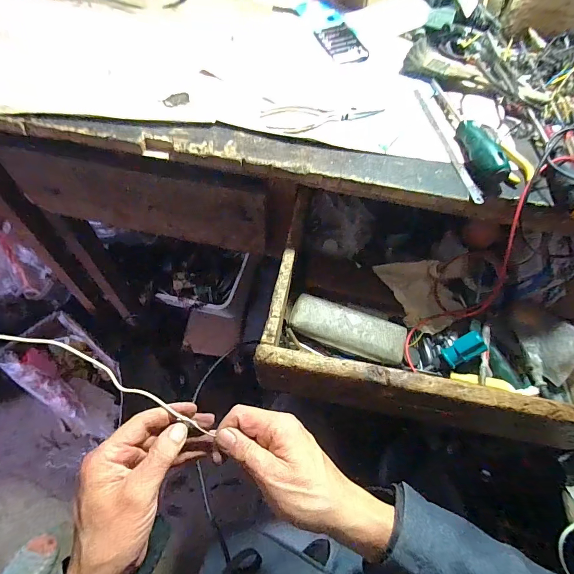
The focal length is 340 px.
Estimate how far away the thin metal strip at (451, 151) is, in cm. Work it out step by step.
Edge pixels: (418, 89), (481, 204)
True size ≈ 15.8 cm
Size in pixels = √((481 − 418)² + (204 − 89)²) = 131 px
Depth = focal length × true size ÷ size in pixels = 340 × 15.8 ÷ 131 = 41.0 cm
